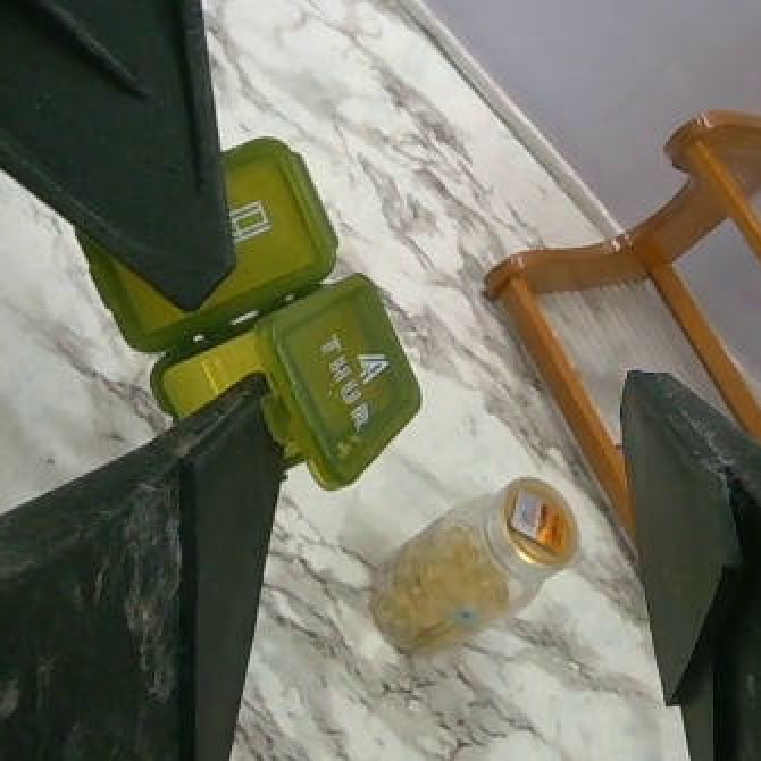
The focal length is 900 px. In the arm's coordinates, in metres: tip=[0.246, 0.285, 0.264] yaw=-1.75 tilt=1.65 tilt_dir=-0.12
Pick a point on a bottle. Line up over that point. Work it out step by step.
Bottle: at (473, 569)
Where the gripper would land: (387, 450)
Gap right in the picture ≈ 0.121 m
Gap up in the picture ≈ 0.078 m (measured in the arm's xy plane; from this camera angle, the point appears below the landing spot)
Picture right, in the arm's axes = (cos(yaw), sin(yaw)) = (cos(-1.75), sin(-1.75)) = (-0.178, -0.984)
Picture up, in the arm's axes = (-sin(yaw), cos(yaw)) = (0.984, -0.178)
Move = gap right × picture right + gap up × picture up = 0.121 × (-0.178, -0.984) + 0.078 × (0.984, -0.178) = (0.055, -0.133) m
Target = tip + move = (0.246, 0.285) + (0.055, -0.133) = (0.301, 0.152) m
Length of the move = √(0.055² + (-0.133)²) = 0.144 m
Lined up before moving (within 0.02 m)? 0.144 ≥ 0.02, so no
